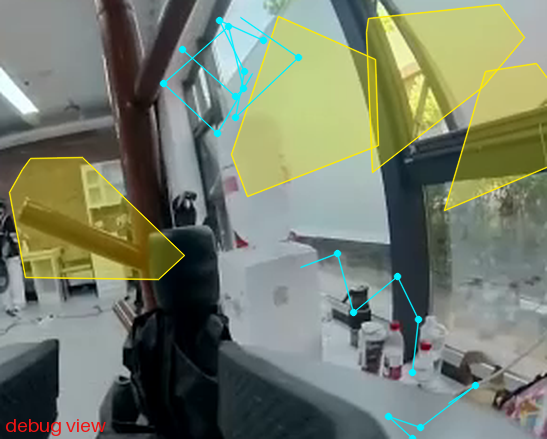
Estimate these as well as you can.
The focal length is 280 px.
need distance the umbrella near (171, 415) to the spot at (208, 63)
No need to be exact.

Estimated: 9 feet.

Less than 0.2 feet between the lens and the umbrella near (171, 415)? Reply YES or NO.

NO

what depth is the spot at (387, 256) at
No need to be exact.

Somewhere near 5 feet.

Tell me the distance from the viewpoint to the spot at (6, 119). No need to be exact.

It's 9 feet away.

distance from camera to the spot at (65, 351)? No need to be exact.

About 6 feet.

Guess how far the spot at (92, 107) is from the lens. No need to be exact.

Its depth is about 11 feet.

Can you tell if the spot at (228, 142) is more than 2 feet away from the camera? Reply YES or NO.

YES

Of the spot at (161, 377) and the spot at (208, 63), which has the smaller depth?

Looks like the spot at (161, 377).

